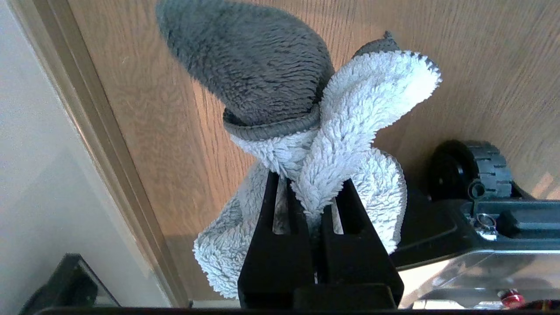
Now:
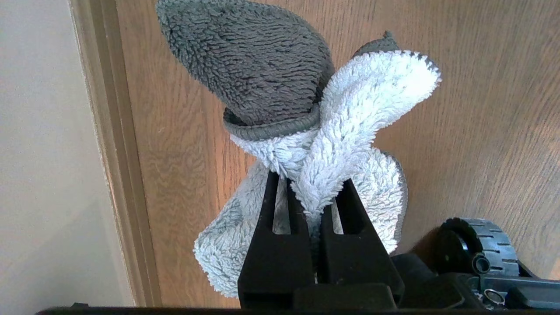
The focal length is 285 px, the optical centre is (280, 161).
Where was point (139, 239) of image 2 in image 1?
[126, 181]
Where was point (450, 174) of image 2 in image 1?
[453, 94]
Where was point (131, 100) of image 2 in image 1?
[80, 25]
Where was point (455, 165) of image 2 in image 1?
[459, 83]
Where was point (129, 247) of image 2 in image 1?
[116, 190]
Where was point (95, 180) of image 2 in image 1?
[58, 125]
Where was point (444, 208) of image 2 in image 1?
[442, 129]
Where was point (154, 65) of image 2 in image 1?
out of view
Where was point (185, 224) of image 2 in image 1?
[171, 161]
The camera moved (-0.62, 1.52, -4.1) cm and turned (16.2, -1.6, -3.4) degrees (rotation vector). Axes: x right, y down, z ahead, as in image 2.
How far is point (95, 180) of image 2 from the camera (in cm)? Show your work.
Same point in image 1: (58, 125)
Lens distortion: small
Without the rotation = (58, 125) rotated by (-16.2, 1.6, 3.4) degrees = (71, 193)
Disparity in x = 71 - 95 = -24 px
Pixels from centre = 71 - 280 = -209 px
Depth = (focal length * move right - pixels from centre * move ahead) / disparity = (285 * (-0.62) - (-209) * (-4.1)) / (-24) = (-176.7 - 856.9) / (-24) = -1033.6 / (-24) = 43.1 cm
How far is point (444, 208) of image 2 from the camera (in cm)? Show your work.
Same point in image 1: (442, 129)
Lens distortion: small
Without the rotation = (442, 129) rotated by (-16.2, 1.6, 3.4) degrees = (454, 221)
Disparity in y = 221 - 208 = 13 px
Pixels from centre = 221 - 161 = 60 px
Depth = (focal length * move down - pixels from centre * move ahead) / disparity = (285 * 1.52 - 60 * (-4.1)) / 13 = (433.2 - (-246)) / 13 = 679.2 / 13 = 52.2 cm
